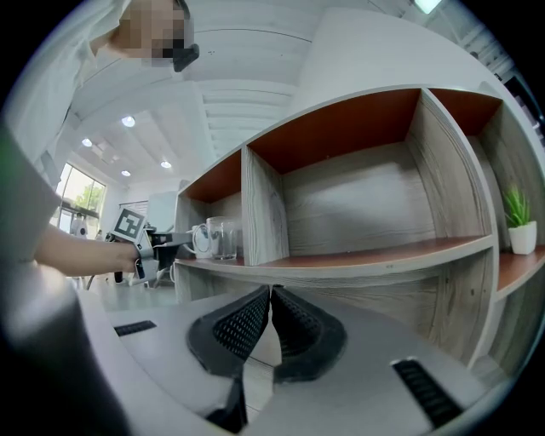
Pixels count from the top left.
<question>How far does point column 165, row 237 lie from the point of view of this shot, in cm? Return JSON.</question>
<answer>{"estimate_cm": 26.2}</answer>
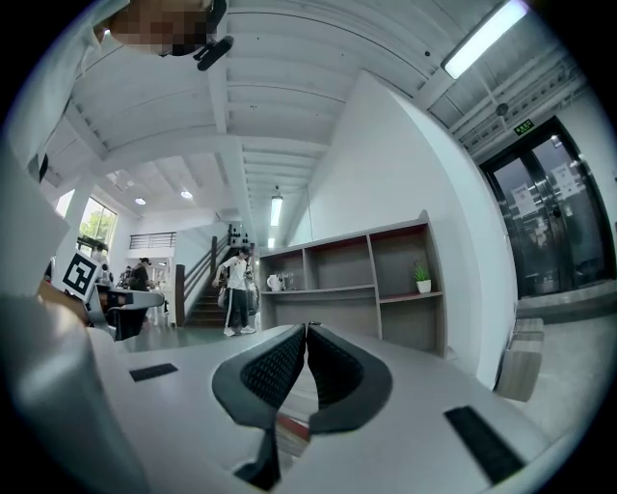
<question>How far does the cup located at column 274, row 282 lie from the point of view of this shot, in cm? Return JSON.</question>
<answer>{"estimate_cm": 81.7}</answer>
